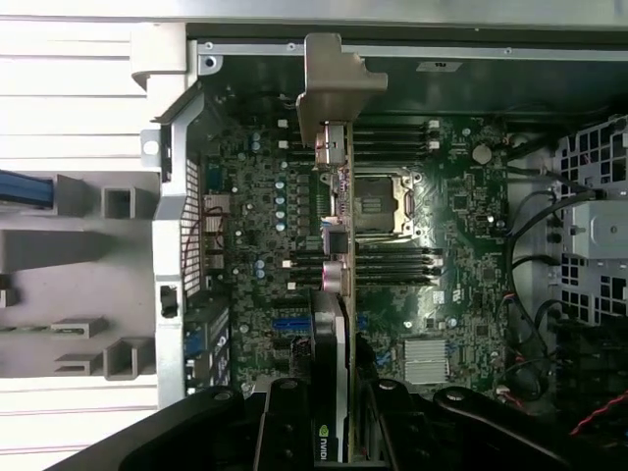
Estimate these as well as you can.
I need to know which is nearer the camera, the point at 182,306 or the point at 236,198. Use a full sentence.
Out of the point at 182,306 and the point at 236,198, closest to the camera is the point at 182,306.
Of the point at 395,411 and the point at 296,124, is the latter farther from the camera?
yep
is the point at 608,368 nearer to camera compared to the point at 202,59
nope
How far would I have to move to get from the point at 182,306 to the point at 202,59 in a straight line? Report lengths in cm. Use a full sentence.
The point at 182,306 and the point at 202,59 are 15.1 cm apart.
Does the gap between the lens and the point at 559,137 exceed 91 cm?
nope
What's the distance between the point at 395,411 and the point at 296,124? Report lengths in cm. Use a full sentence.
The Euclidean distance from the point at 395,411 to the point at 296,124 measures 32.5 cm.
